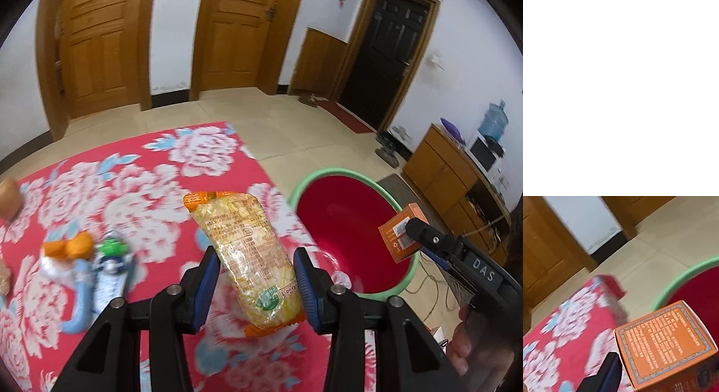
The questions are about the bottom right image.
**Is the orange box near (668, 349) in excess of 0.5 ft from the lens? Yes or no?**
No.

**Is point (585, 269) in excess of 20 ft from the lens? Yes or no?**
No.

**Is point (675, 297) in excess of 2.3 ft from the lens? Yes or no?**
No.

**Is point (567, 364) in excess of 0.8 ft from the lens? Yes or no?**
Yes.

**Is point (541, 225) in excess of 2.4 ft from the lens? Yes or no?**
Yes.

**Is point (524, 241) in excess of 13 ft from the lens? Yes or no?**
No.

